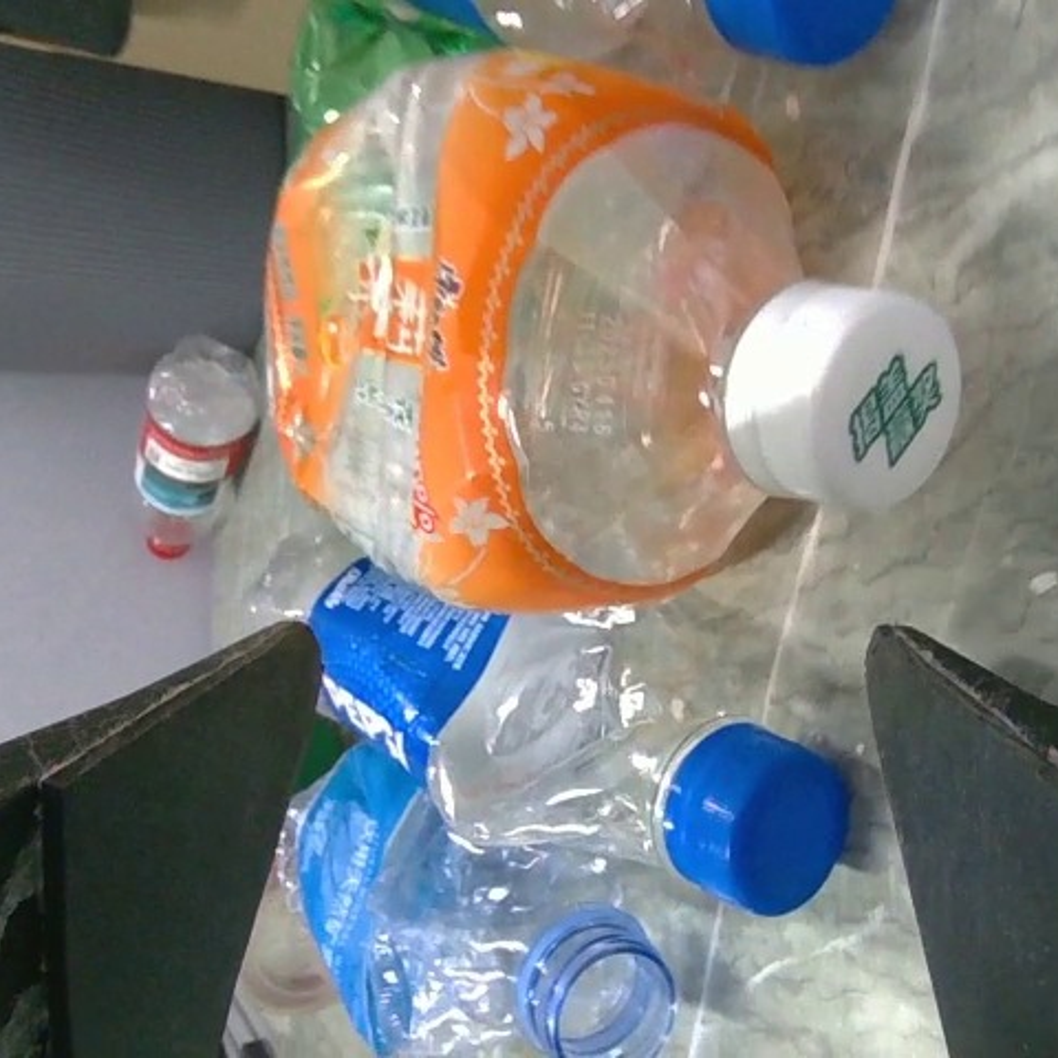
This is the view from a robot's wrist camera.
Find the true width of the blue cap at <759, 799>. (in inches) Approximately 1.3 inches.
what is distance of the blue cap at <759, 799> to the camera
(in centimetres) Maybe 15.8 centimetres.
